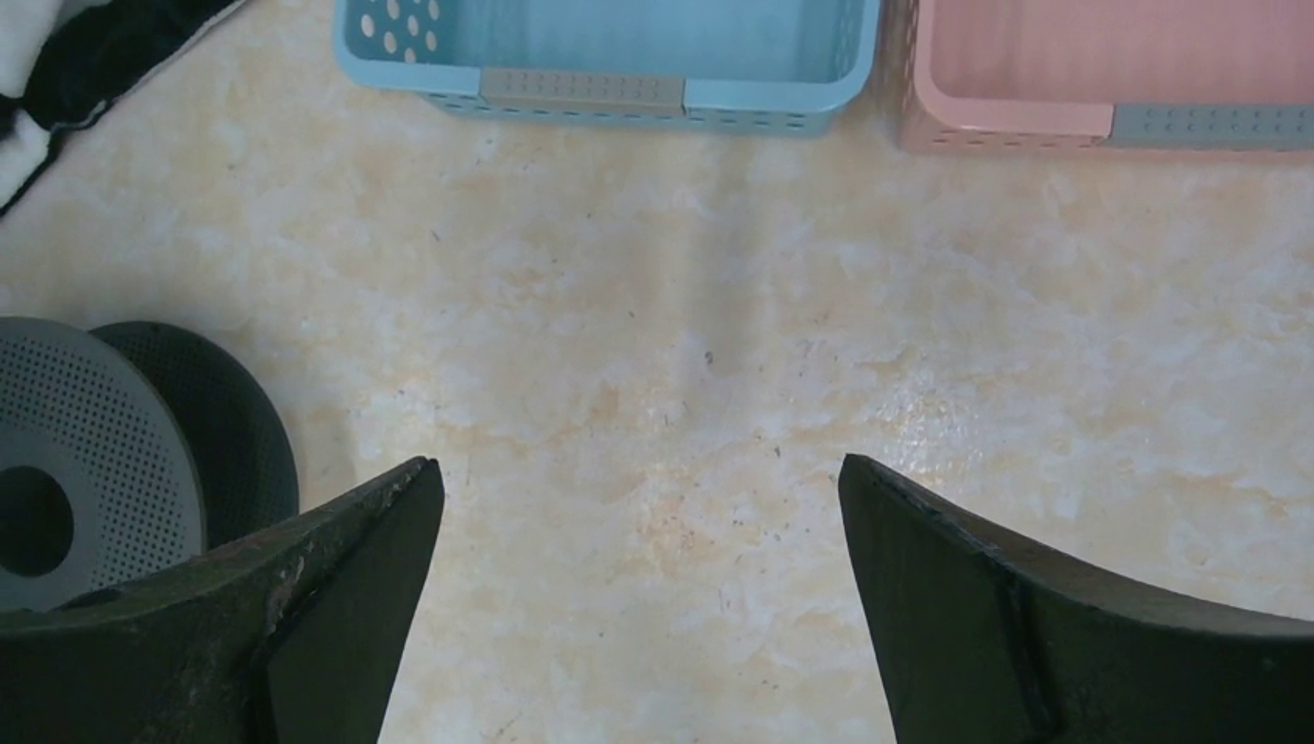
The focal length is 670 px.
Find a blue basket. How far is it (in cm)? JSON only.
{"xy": [722, 65], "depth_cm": 32.0}
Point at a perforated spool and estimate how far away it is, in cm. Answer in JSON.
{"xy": [89, 430], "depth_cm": 31.2}
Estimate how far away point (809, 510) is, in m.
0.33
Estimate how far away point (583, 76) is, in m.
0.25
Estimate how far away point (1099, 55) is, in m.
0.29
